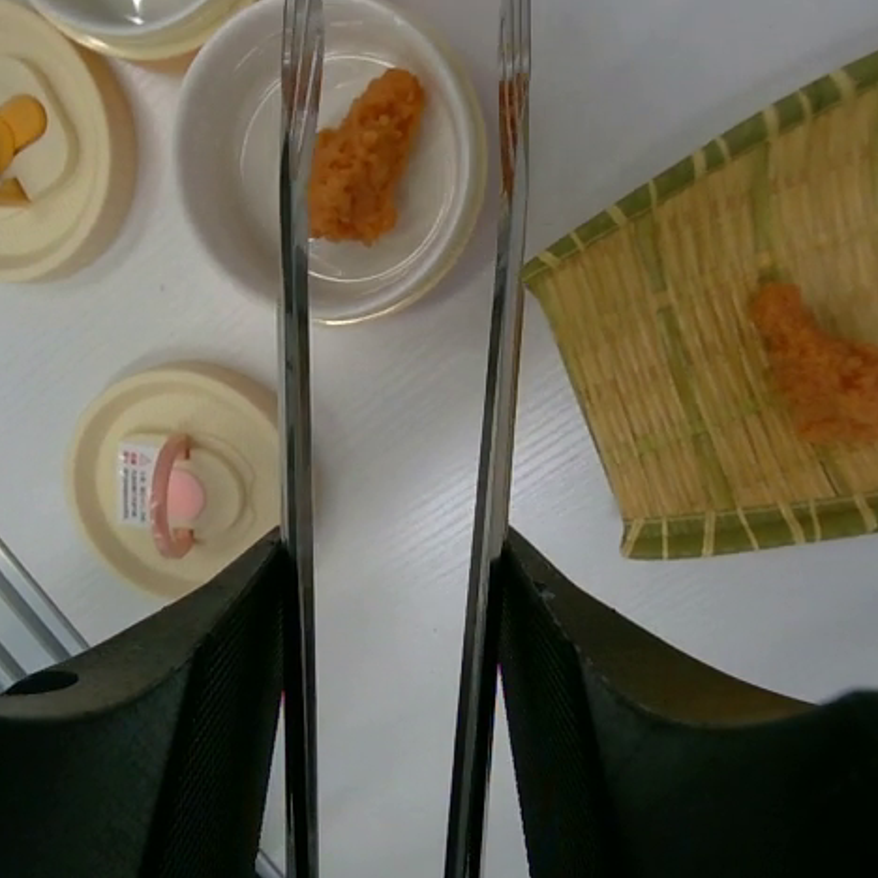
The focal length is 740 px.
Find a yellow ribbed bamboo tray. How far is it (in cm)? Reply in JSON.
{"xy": [862, 190], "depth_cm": 27.1}
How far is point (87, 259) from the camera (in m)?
0.33
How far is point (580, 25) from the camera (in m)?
0.28
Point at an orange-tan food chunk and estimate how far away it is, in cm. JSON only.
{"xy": [361, 156], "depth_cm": 26.6}
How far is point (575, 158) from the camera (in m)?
0.29
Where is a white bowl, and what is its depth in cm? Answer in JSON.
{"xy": [227, 115], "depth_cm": 27.0}
